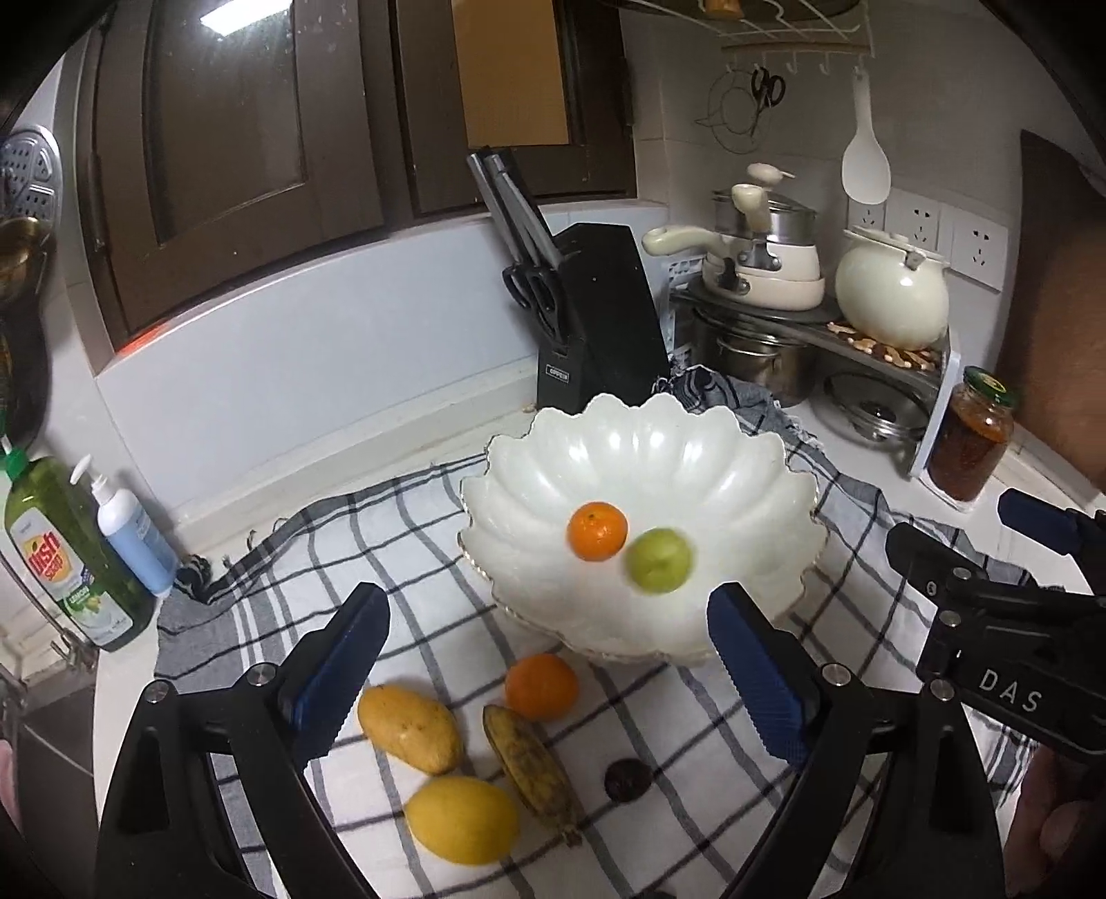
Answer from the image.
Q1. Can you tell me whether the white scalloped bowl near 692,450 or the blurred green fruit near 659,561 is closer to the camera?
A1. The blurred green fruit

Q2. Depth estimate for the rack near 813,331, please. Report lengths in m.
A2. Around 0.414 metres

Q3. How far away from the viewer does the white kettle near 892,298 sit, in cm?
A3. Around 33.2 centimetres

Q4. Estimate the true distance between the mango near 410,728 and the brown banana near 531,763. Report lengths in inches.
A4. Around 3.0 inches

